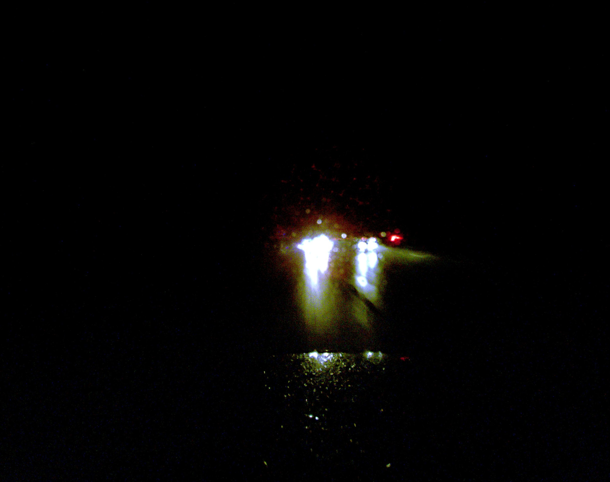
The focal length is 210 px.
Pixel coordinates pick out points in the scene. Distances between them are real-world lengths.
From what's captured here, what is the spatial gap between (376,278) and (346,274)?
1.41 metres

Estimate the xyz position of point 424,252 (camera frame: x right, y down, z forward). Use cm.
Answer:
(1025, 77, 1852)

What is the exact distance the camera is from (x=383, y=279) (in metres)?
8.54

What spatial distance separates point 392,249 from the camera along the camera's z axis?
24.8 meters

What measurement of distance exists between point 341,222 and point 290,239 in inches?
2496

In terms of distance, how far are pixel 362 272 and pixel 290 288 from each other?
14.5ft

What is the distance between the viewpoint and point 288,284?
8.16 metres

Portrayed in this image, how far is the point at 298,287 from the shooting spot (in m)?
7.50

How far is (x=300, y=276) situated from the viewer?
378 inches

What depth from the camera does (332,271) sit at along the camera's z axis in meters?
11.2

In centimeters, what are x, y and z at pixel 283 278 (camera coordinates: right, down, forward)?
(-98, 153, 944)

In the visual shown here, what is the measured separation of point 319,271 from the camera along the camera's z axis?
36.4 ft

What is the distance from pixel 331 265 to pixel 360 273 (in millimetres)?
3312

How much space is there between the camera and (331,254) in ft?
74.3

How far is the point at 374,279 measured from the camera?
28.2ft

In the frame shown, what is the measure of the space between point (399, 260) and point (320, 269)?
7.38m

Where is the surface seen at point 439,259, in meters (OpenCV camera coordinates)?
(9.49, 1.15, 15.21)
